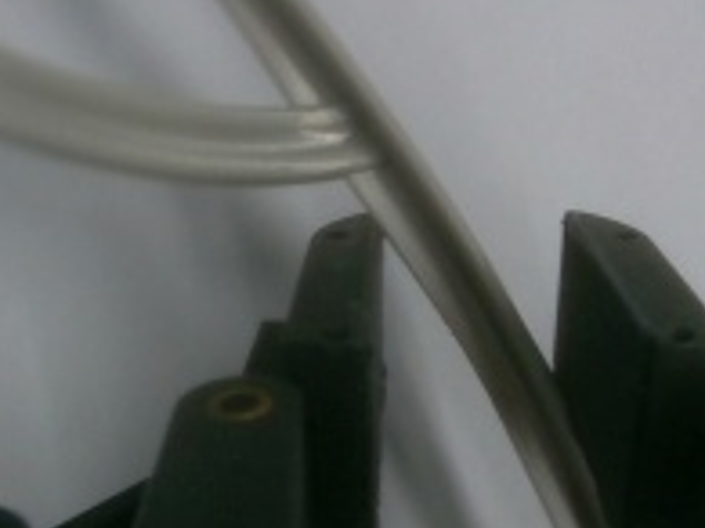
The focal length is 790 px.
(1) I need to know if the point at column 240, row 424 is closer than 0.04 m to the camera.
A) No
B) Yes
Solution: A
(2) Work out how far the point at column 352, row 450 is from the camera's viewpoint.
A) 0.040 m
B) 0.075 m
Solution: B
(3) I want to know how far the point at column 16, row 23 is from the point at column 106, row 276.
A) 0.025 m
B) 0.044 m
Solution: B
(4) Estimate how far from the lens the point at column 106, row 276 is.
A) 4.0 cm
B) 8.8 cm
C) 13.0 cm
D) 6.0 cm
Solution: B
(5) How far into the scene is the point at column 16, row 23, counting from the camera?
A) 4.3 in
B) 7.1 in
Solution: A
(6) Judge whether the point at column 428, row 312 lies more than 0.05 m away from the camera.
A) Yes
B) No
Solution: A
